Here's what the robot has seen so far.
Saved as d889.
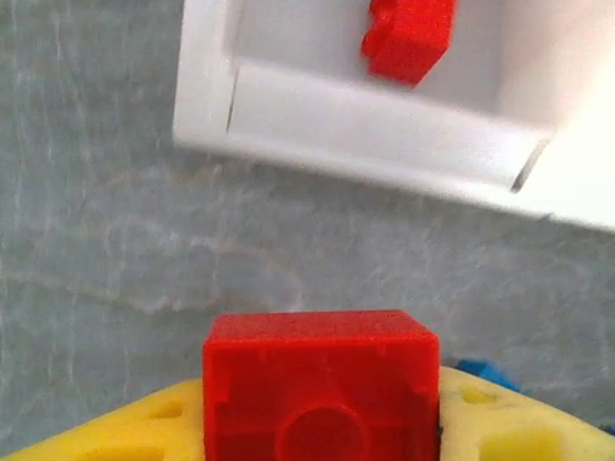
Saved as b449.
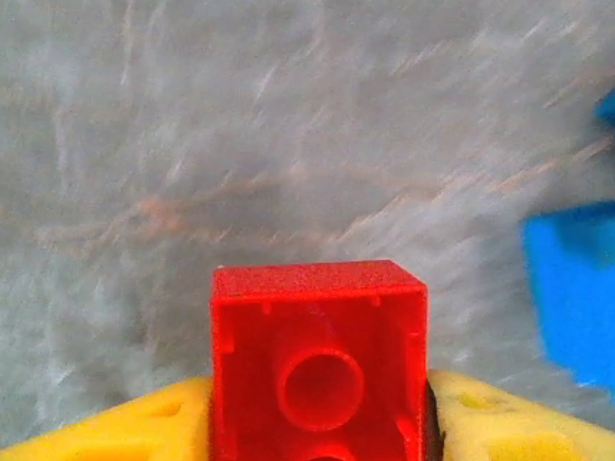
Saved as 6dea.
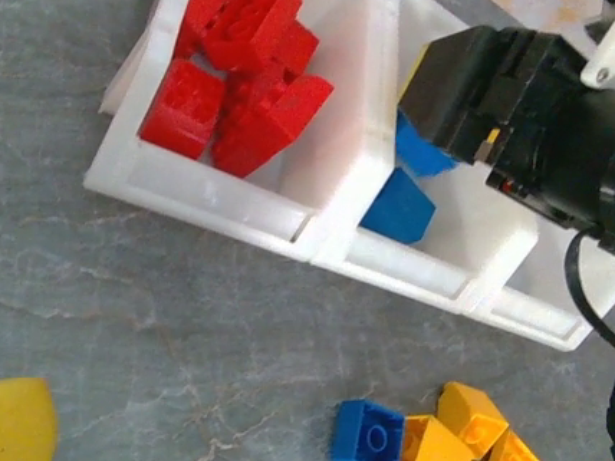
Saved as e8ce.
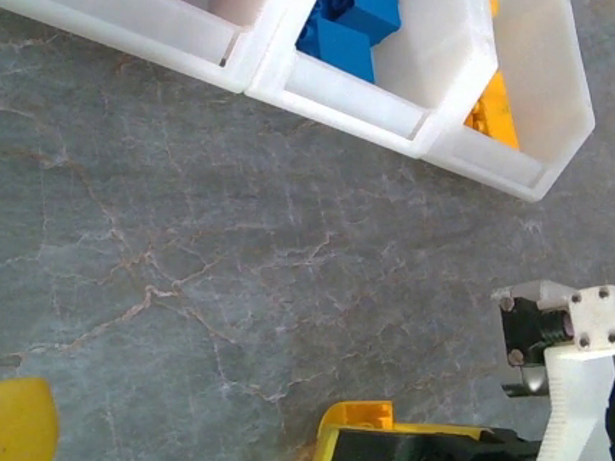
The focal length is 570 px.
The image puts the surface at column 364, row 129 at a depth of 30 centimetres.
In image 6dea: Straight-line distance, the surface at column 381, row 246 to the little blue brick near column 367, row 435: 10 centimetres.
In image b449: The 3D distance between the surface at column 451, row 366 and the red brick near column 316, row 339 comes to 8 centimetres.
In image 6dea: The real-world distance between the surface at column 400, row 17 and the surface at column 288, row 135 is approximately 14 centimetres.
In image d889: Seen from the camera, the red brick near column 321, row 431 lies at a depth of 8 centimetres.
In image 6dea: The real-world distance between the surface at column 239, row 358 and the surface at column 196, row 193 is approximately 9 centimetres.
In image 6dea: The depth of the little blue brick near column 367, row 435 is 30 centimetres.
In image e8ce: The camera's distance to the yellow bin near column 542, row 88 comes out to 40 centimetres.
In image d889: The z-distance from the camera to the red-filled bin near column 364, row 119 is 16 centimetres.
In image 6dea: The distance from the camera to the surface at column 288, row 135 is 27 centimetres.
